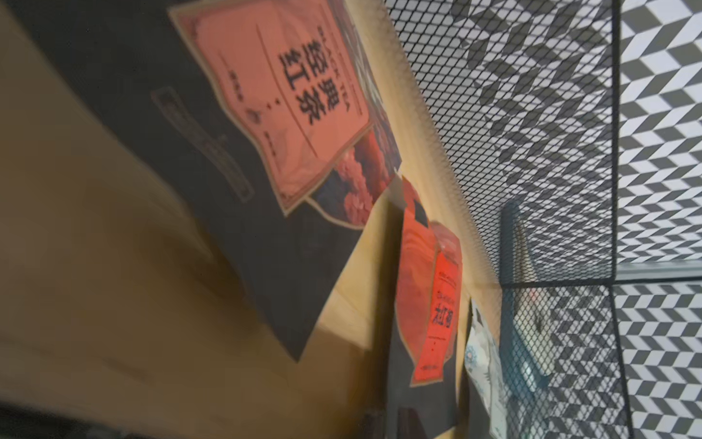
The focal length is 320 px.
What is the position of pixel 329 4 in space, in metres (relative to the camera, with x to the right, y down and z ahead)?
(-0.006, -0.063, 0.103)

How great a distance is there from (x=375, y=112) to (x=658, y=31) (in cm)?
32.3

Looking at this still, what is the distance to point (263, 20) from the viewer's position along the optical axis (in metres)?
0.074

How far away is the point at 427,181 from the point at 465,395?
0.440ft

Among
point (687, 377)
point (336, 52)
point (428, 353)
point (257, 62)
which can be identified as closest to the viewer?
point (257, 62)

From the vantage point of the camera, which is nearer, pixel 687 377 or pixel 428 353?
pixel 428 353

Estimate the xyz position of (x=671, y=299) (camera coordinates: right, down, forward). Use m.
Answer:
(0.654, 0.152, 0.622)

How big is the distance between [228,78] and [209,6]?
1.2 cm

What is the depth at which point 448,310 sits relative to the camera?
0.175 m

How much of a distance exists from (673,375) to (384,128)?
830mm

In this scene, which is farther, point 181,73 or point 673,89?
point 673,89

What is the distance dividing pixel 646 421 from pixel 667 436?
3.5cm

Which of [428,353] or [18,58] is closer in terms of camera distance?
[18,58]

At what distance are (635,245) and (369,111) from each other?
70.1 centimetres

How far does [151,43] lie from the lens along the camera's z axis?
53 millimetres

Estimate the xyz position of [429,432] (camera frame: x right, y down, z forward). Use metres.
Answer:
(0.035, 0.089, 0.142)

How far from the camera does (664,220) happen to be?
50.7cm

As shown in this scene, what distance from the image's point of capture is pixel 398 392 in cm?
12.8

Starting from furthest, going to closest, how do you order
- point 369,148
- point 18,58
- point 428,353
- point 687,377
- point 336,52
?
1. point 687,377
2. point 428,353
3. point 369,148
4. point 336,52
5. point 18,58

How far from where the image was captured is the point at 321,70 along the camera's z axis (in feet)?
0.316

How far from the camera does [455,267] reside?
0.645ft

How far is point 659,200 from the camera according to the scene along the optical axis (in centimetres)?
46.3

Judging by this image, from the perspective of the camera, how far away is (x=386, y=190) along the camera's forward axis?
144 mm
